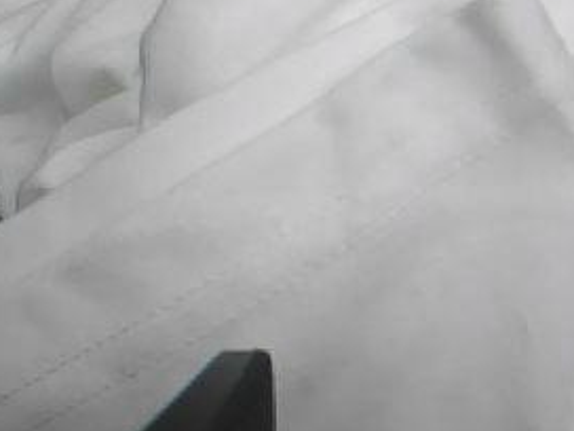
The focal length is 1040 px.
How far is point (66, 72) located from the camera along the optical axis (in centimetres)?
21.9

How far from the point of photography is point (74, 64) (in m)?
0.218

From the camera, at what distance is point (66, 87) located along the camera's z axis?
22.1cm

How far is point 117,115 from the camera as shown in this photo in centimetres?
21.6

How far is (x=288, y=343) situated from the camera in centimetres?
18.5

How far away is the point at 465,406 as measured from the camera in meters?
0.184

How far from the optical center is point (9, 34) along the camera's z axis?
22.9 cm

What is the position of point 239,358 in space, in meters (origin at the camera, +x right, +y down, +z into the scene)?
(-0.005, 0.016, 0.117)

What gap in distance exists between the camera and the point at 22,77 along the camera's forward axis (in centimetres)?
22.5

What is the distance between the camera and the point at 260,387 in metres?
0.113
